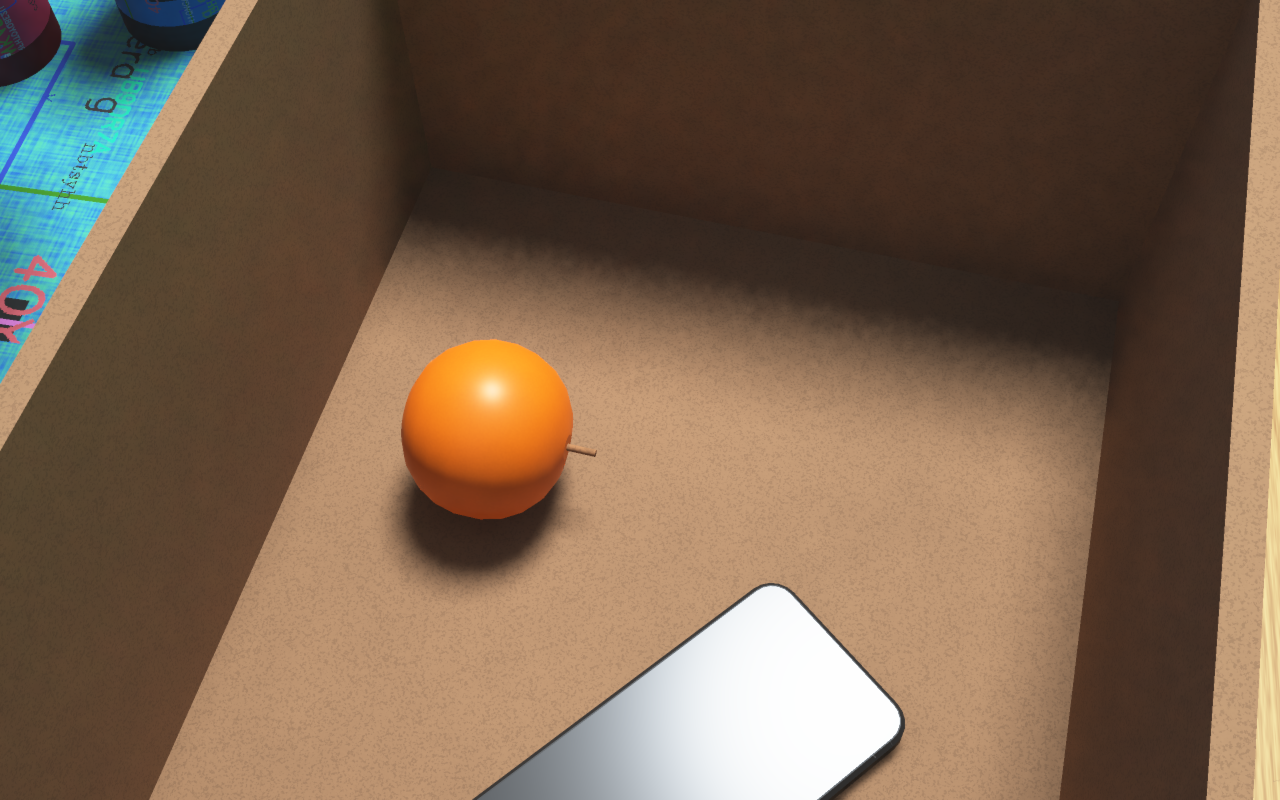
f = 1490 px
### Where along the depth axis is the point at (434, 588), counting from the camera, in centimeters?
51.8

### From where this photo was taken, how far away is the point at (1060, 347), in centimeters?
56.7

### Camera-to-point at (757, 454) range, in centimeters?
54.4

